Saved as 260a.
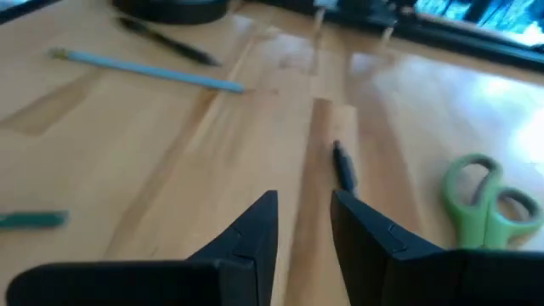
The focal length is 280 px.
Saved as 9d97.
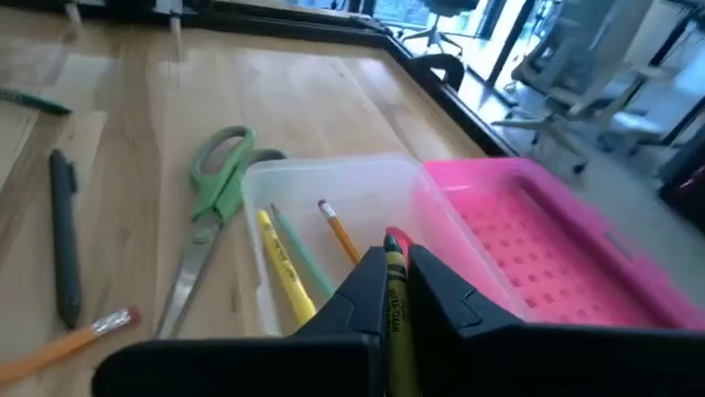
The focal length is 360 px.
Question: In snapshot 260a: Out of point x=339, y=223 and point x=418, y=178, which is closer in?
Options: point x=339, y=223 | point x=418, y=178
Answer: point x=339, y=223

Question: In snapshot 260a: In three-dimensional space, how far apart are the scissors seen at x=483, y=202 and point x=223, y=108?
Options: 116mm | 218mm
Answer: 218mm

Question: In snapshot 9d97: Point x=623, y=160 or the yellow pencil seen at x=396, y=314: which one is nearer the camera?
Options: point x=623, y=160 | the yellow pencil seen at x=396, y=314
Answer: the yellow pencil seen at x=396, y=314

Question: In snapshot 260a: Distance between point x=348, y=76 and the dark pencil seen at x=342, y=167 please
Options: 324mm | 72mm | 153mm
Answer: 153mm

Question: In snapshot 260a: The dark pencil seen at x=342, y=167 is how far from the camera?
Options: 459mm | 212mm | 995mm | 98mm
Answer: 212mm

